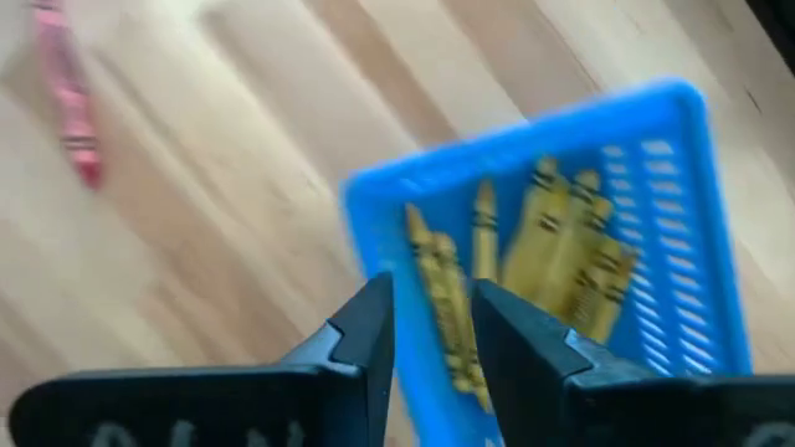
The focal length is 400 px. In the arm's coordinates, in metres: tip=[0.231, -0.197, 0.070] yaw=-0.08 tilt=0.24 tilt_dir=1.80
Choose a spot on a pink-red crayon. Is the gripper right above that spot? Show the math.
Pink-red crayon: pixel (54, 36)
Going straight down, the gripper lands at: (441, 247)
Error right in the image ≈ -0.176 m
Error up in the image ≈ 0.093 m
Image right, in the arm's axes = (cos(yaw), sin(yaw)) = (cos(-0.08), sin(-0.08)) = (0.997, -0.080)
Image up, in the arm's axes = (-sin(yaw), cos(yaw)) = (0.080, 0.997)
Move = error right × image right + error up × image up = -0.176 × (0.997, -0.080) + 0.093 × (0.080, 0.997) = (-0.168, 0.107) m
Target = tip + move = (0.231, -0.197) + (-0.168, 0.107) = (0.063, -0.090) m
Distance to move = √((-0.168)² + 0.107²) = 0.199 m
Lined up (within 0.02 m)? 0.199 ≥ 0.02, so no
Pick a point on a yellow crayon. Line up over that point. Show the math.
Yellow crayon: pixel (420, 236)
Going straight down, the gripper lands at: (441, 247)
Error right in the image ≈ -0.008 m
Error up in the image ≈ 0.004 m
Image right, in the arm's axes = (cos(yaw), sin(yaw)) = (cos(-0.08), sin(-0.08)) = (0.997, -0.080)
Image up, in the arm's axes = (-sin(yaw), cos(yaw)) = (0.080, 0.997)
Move = error right × image right + error up × image up = -0.008 × (0.997, -0.080) + 0.004 × (0.080, 0.997) = (-0.008, 0.005) m
Target = tip + move = (0.231, -0.197) + (-0.008, 0.005) = (0.223, -0.192) m
Distance to move = √((-0.008)² + 0.005²) = 0.009 m
Lined up before the move (within 0.02 m)? 0.009 < 0.02, so yes
